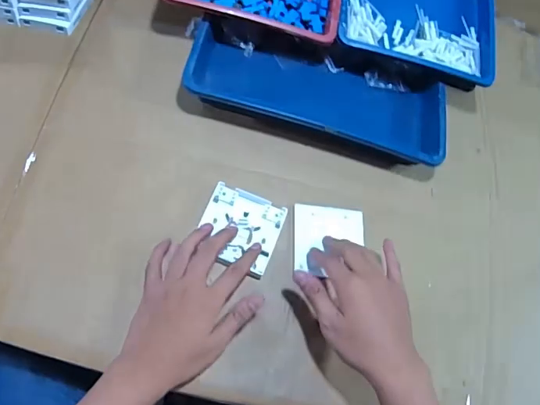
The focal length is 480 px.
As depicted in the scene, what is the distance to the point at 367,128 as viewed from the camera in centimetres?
60.9

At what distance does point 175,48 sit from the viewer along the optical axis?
2.125ft

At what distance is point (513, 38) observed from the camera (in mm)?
812

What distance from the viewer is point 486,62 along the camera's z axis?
649 mm

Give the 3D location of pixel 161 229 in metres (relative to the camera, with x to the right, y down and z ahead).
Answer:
(-0.121, 0.030, 0.529)

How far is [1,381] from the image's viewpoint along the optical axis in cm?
51.1

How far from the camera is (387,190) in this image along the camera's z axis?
61.6cm

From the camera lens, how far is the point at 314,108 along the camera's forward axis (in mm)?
616

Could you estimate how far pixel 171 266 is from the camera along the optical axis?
19.38 inches

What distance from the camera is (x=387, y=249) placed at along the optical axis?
52.8 cm

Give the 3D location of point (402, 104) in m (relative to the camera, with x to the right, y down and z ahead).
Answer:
(0.191, -0.140, 0.661)

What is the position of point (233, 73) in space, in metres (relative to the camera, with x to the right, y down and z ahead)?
(-0.046, -0.174, 0.635)

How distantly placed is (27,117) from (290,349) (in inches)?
17.17

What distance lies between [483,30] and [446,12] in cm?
6.4
